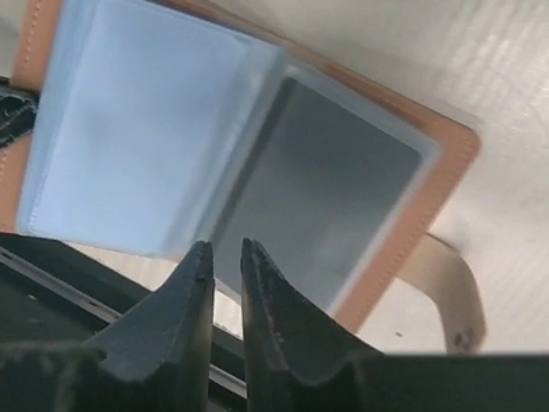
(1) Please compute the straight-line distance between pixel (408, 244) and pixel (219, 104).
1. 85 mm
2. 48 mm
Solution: 1. 85 mm
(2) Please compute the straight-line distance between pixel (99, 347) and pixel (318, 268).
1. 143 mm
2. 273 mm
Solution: 1. 143 mm
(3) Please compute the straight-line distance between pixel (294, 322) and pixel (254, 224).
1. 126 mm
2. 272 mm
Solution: 1. 126 mm
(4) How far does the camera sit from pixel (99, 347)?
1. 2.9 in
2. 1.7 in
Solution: 1. 2.9 in
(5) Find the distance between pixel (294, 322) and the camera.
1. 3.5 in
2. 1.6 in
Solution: 1. 3.5 in
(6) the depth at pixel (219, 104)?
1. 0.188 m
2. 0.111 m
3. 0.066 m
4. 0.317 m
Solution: 1. 0.188 m
